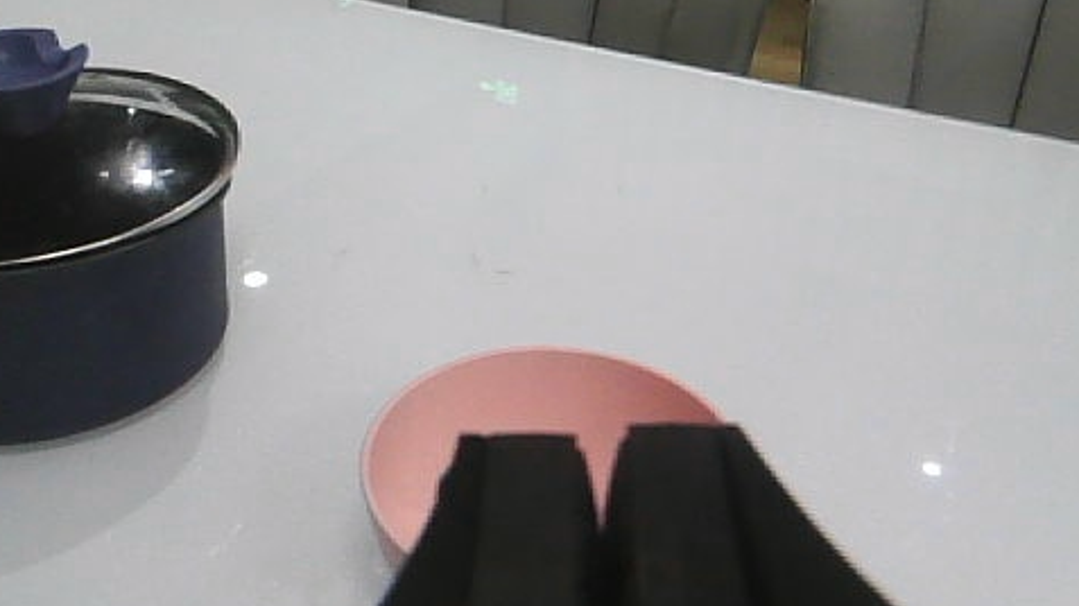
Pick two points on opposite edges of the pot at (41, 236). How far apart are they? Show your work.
Actual size: about 17.2 cm
Edge pixels: (47, 32), (47, 437)
Size in the image = 437 - 32 = 405 px
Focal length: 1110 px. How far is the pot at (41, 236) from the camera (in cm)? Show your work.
Distance from the camera = focal length * actual size / size in the image = 1110 * 17.2 / 405 = 47.1 cm
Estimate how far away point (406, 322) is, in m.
0.56
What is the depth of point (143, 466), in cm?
45.1
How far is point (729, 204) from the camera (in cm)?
71.5
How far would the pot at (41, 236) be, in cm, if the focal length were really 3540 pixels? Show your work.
Distance from the camera = focal length * actual size / size in the image = 3540 * 17.2 / 405 = 150.3 cm
